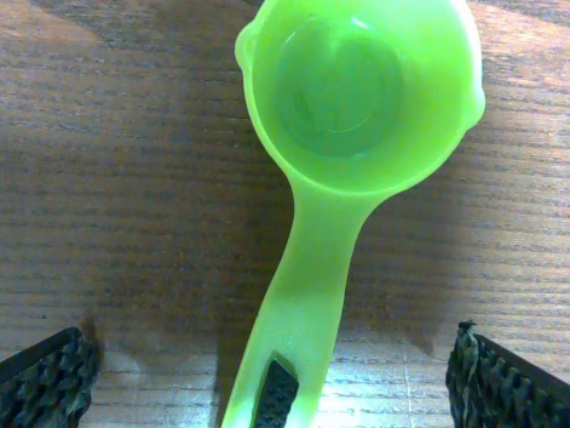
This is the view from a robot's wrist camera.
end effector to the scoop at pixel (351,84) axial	2.9 cm
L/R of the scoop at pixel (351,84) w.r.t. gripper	right
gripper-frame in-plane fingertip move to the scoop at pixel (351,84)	right: 1.9 cm / up: 6.0 cm
